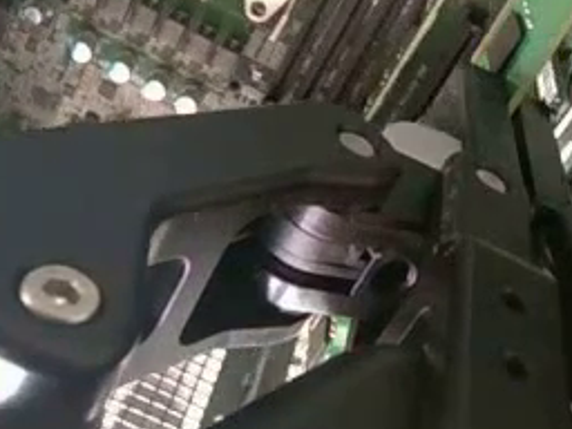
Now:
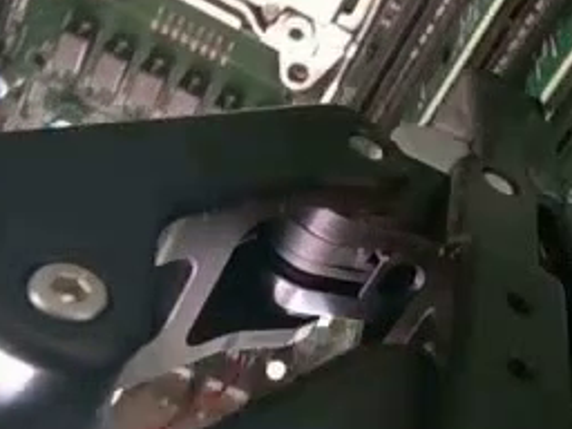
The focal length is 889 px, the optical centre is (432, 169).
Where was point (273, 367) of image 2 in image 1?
hidden
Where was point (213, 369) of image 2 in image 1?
hidden
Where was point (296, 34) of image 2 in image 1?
out of view
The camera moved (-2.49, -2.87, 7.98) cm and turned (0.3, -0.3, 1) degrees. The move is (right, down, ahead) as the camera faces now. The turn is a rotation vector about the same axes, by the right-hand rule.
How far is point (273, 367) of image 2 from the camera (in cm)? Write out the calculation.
In image 1: hidden, so can't triangulate
Estimated depth ≈ 27.7 cm
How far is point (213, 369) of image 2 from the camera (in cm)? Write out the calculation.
In image 1: hidden, so can't triangulate
Estimated depth ≈ 27.3 cm
